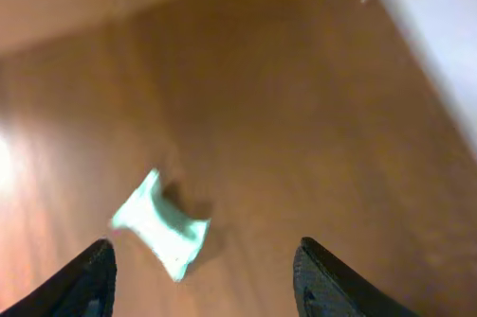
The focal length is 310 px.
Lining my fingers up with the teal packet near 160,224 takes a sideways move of 0.065 meters to the left.
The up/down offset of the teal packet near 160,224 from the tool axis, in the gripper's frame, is 0.185 meters down.
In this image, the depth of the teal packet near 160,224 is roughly 0.386 meters.
